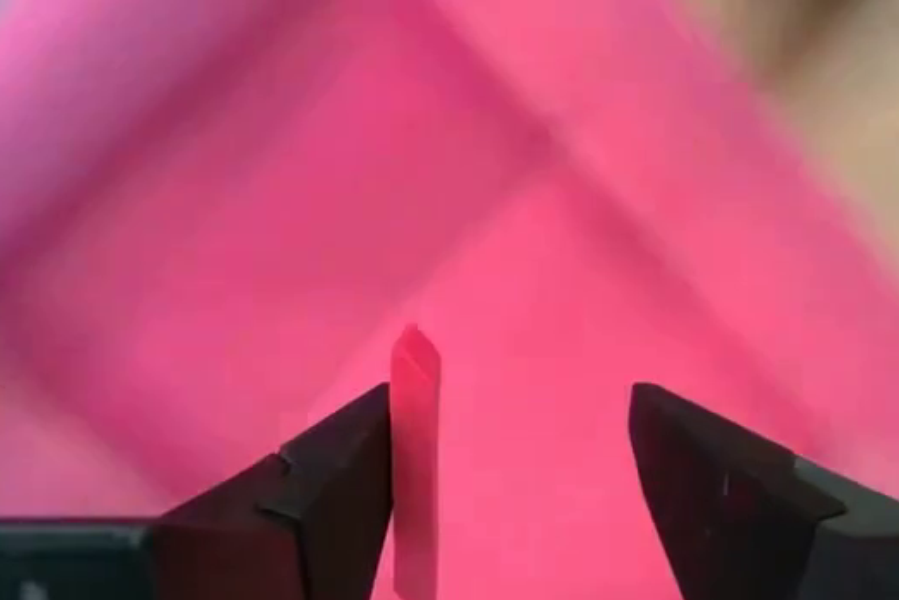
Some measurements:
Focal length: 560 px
How far away from the fingertips is the thin red eraser at pixel (x=409, y=470)?
26 mm
